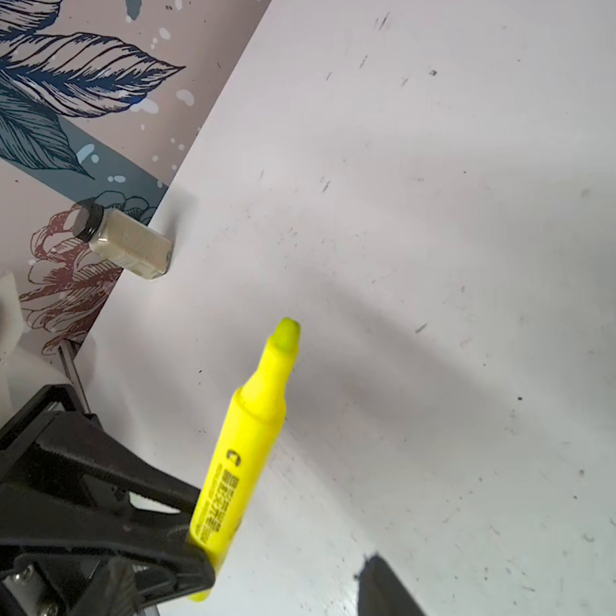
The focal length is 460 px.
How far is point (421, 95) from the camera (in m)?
0.346
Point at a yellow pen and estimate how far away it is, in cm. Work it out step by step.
Position in the image: (244, 454)
Opposite edges: (220, 433), (270, 452)
Apparent size = √((270 - 220)² + (452 - 433)²) = 53 px
True size ≈ 1.4 cm
Depth = focal length × true size / apparent size = 460 × 1.4 / 53 = 12.2 cm
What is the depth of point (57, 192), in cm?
61.9
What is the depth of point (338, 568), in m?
0.270
